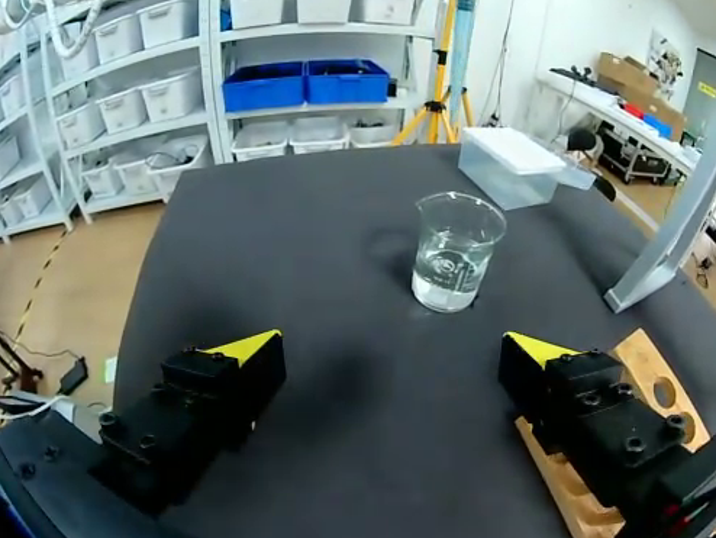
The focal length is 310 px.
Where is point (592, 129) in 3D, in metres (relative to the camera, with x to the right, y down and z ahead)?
(2.363, -1.353, 2.189)

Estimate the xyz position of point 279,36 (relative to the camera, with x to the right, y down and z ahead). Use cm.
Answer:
(-55.5, -142.5, 147.9)

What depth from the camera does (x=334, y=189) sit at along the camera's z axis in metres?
0.38

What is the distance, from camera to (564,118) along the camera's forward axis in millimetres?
2137

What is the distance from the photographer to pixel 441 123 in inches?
66.67

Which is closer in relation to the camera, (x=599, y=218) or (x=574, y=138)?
(x=599, y=218)

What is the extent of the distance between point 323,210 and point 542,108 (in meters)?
2.77

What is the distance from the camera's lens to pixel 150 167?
52.44 inches

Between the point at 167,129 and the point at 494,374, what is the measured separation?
176.1 cm

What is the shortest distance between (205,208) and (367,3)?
1.34 metres

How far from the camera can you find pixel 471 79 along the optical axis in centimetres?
188.3

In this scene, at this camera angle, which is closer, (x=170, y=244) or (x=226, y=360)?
(x=226, y=360)

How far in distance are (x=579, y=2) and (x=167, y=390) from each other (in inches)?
131.08

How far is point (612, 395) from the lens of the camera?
0.237 ft

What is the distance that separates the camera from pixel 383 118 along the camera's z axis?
1.92 m

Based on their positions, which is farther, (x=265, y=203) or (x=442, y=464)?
(x=265, y=203)

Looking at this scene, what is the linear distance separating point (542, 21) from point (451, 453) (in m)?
2.89

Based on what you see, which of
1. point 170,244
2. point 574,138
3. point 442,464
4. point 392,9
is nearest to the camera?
point 442,464

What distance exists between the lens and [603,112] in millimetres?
1234

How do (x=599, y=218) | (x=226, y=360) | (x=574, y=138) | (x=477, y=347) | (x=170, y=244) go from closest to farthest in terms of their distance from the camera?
1. (x=226, y=360)
2. (x=477, y=347)
3. (x=170, y=244)
4. (x=599, y=218)
5. (x=574, y=138)

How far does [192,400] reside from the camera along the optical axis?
8.7 centimetres

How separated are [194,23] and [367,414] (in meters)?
1.81

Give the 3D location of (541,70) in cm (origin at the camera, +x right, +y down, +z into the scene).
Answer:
(156.1, -168.8, 187.3)
